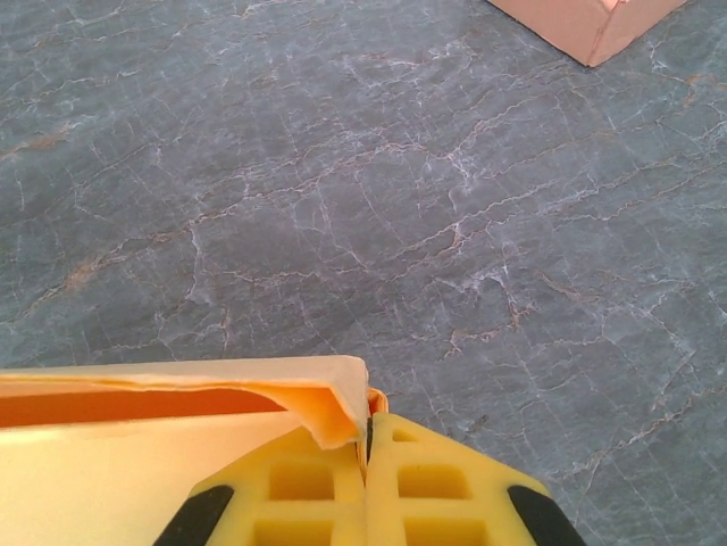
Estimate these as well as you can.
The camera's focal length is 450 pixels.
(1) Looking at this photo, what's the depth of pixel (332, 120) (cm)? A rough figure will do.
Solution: It's about 26 centimeters away.
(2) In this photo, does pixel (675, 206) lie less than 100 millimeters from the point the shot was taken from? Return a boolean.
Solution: false
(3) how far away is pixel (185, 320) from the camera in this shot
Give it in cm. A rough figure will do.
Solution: It's about 22 centimeters away.
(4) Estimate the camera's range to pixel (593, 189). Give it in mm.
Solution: It's roughly 234 millimeters from the lens.
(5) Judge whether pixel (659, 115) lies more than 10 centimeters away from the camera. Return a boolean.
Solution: true
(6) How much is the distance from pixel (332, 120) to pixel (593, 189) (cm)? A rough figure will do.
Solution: About 15 centimeters apart.
